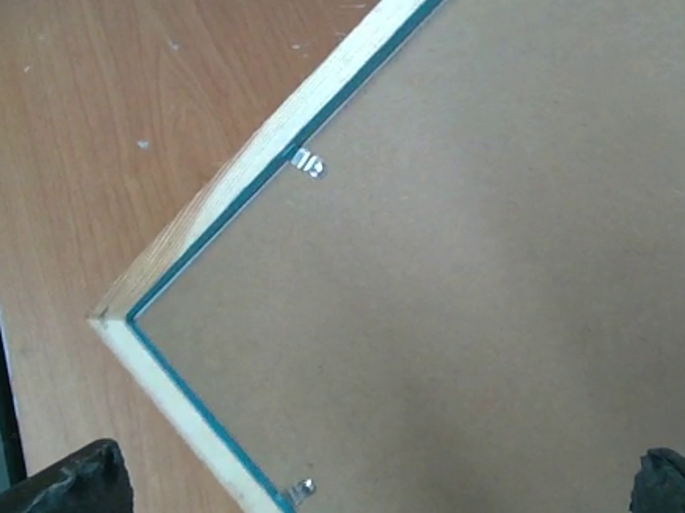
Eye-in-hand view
**Question:** Compute the depth of the spot at pixel x=86, y=169 in camera coordinates.
**Answer:** Somewhere near 37.7 cm.

**Question:** From the camera, how far is the spot at pixel x=202, y=122?
**Answer:** Depth: 39.8 cm.

**Question:** Depth ordering question: the spot at pixel x=168, y=510 in front of the spot at pixel x=10, y=204 relative to the camera?
**Answer:** yes

**Question:** What's the camera's distance to the spot at pixel x=144, y=224?
**Answer:** The camera is 36.6 cm from the spot at pixel x=144, y=224.

